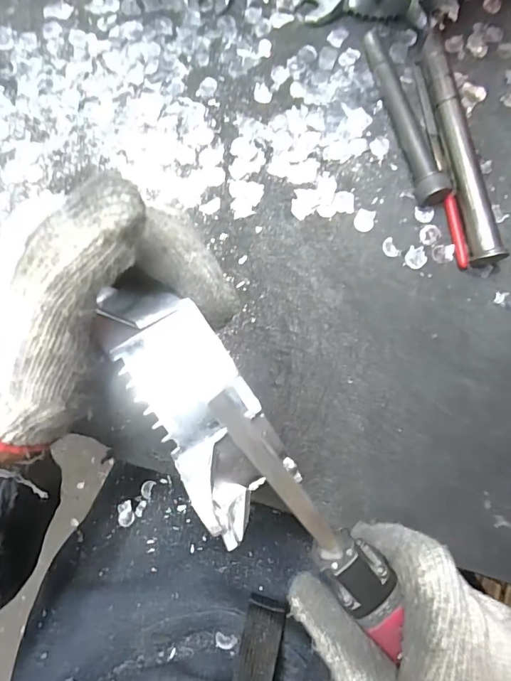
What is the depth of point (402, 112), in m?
0.33
